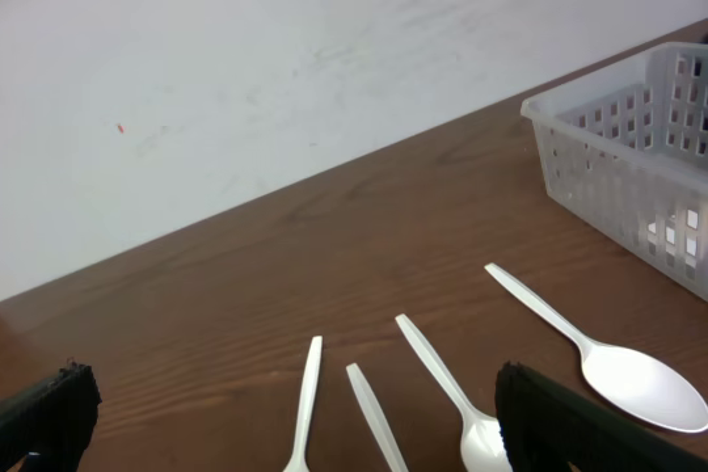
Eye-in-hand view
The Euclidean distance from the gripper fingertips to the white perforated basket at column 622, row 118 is 39.9 centimeters.
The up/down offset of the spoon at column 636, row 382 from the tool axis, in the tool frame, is 9.2 centimeters down.
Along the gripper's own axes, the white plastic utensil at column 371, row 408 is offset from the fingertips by 5.2 centimeters right, 14.7 centimeters down and 12.7 centimeters forward.
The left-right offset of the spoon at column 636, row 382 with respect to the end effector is 18.0 centimeters right.
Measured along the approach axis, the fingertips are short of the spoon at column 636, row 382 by 9.3 centimeters.
